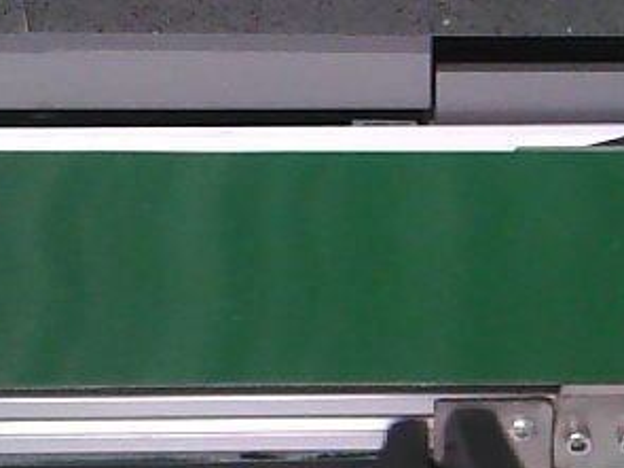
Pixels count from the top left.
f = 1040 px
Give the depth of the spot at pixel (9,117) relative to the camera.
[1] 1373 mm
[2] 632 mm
2
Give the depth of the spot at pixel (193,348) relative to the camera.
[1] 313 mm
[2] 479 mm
1
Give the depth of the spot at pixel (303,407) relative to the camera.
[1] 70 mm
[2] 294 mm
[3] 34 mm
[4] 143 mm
2
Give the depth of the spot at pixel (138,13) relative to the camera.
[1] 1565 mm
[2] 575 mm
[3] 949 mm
2
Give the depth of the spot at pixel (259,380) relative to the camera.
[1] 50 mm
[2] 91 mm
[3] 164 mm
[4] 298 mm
4
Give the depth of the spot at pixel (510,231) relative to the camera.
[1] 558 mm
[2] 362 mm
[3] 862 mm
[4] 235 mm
2
